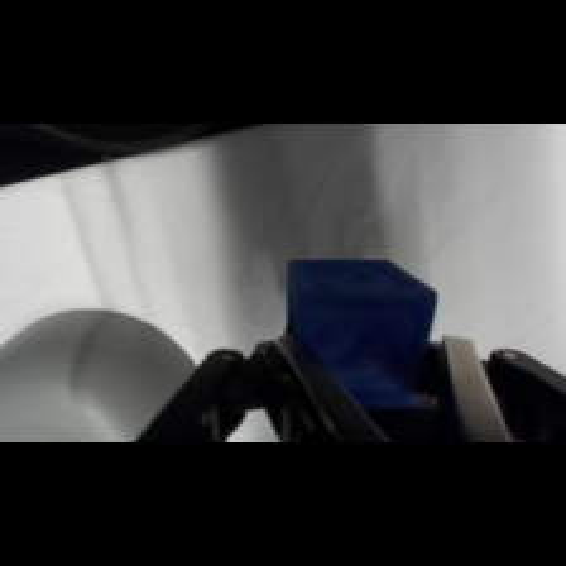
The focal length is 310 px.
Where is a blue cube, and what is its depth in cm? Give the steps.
Location: (367, 322)
Endpoints: (294, 334), (428, 334)
Span in the image = 428 - 294 = 134 px
Actual span ≈ 5.2 cm
Depth = focal length · actual span / span in the image = 310 · 5.2 / 134 = 12.0 cm
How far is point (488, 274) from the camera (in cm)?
21.9
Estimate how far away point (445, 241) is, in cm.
21.4
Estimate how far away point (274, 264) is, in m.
0.216
